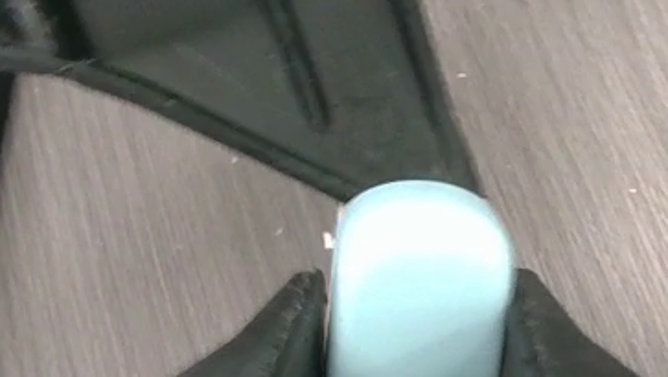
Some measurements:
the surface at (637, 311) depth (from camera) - 30.7 cm
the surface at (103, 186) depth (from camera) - 42.8 cm
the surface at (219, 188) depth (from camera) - 39.9 cm
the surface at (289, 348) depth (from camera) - 10.7 cm
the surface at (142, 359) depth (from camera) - 39.7 cm
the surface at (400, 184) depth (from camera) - 12.5 cm
